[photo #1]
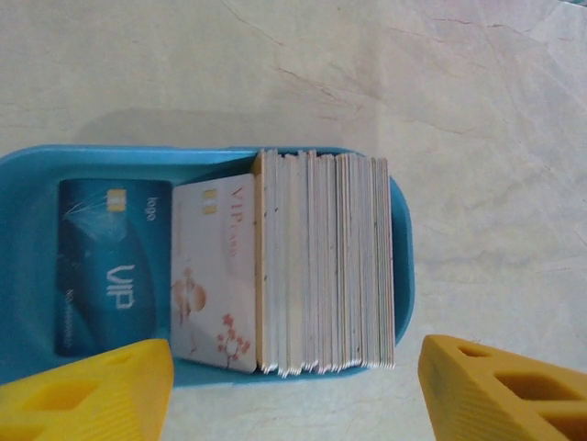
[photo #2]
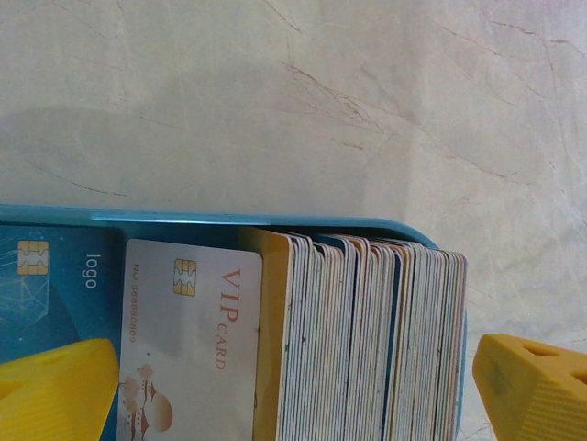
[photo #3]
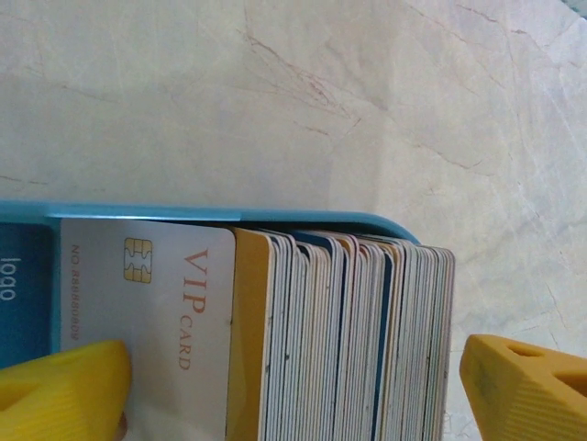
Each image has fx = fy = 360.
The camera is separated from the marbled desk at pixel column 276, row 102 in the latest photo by 0.130 metres.
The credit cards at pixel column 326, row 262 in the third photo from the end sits 0.141 metres from the camera.
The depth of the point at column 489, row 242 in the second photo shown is 0.176 metres.
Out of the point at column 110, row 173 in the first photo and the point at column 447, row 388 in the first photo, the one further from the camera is the point at column 110, row 173 in the first photo.
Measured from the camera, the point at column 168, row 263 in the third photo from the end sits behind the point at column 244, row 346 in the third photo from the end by 0.037 metres.
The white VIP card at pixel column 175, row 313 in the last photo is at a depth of 0.078 metres.
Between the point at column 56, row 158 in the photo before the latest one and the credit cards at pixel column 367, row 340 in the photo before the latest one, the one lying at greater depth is the point at column 56, row 158 in the photo before the latest one.
